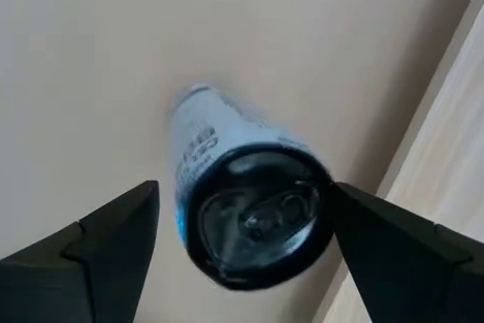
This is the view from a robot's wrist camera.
Measured in the wrist cam image, the can's vertical distance from the end effector's aim line is one centimetre up.
